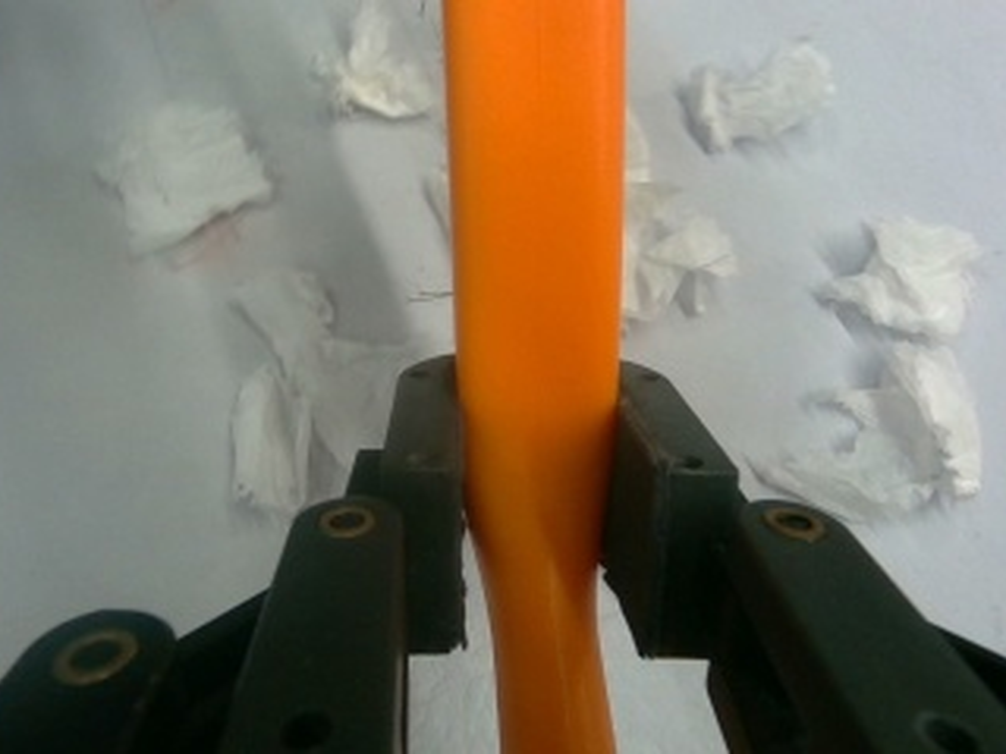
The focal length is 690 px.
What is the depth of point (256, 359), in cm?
20.8
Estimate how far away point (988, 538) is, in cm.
21.1
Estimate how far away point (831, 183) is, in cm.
25.7
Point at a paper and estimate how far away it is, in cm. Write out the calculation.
Position in the image: (183, 171)
Edge pixels: (124, 196), (242, 137)
Size in the image = sqrt((242 - 124)**2 + (196 - 137)**2) = 132 px
Actual size ~ 4.4 cm
Depth = focal length * actual size / size in the image = 690 * 4.4 / 132 = 23.0 cm
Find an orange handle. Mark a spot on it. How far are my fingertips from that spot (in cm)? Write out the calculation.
Where the fingertips would meet: at (521, 415), depth ~ 11.2 cm
Orange handle: at (536, 51), depth ~ 7.7 cm
Ahead = object depth - fingertip depth = 7.7 - 11.2 = -3.5 cm
Right of the fingertips ~ -0.1 cm
Down from the fingertips ~ -4.3 cm
Straight-line distance = sqrt(ahead**2 + right**2 + down**2) = sqrt((-3.5)**2 + (-0.1)**2 + (-4.3)**2) = 5.5 cm
